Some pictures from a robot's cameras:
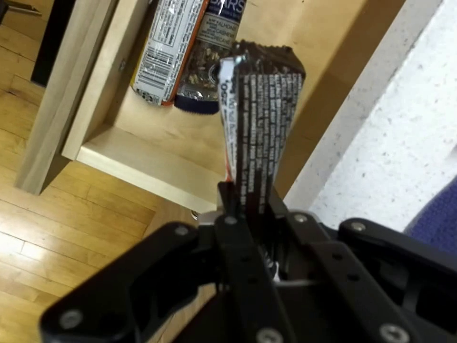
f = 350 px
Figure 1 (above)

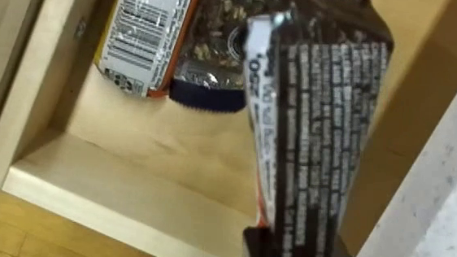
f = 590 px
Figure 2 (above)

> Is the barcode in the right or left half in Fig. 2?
left
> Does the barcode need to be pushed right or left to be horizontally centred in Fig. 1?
right
